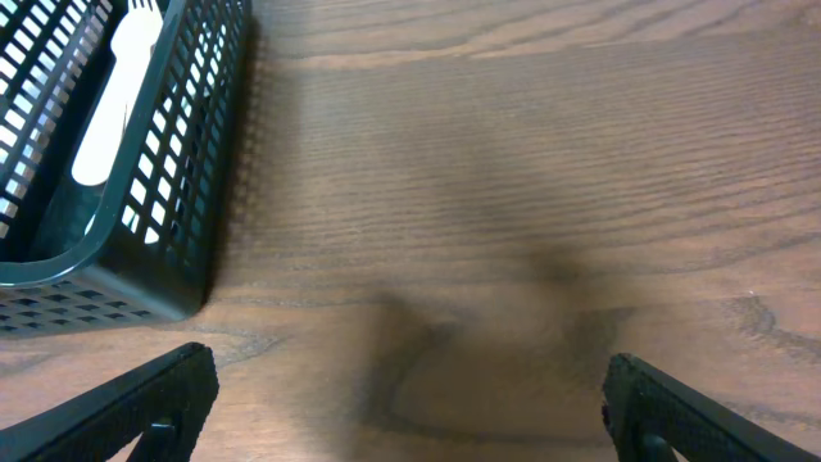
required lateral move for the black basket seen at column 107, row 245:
left
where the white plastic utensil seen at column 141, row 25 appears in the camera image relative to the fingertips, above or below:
above
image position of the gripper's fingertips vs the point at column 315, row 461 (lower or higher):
higher
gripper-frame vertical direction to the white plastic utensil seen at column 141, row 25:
up
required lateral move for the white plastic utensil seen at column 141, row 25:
left
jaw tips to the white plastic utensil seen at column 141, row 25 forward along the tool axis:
27.4 centimetres
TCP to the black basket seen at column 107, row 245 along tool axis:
5.0 centimetres
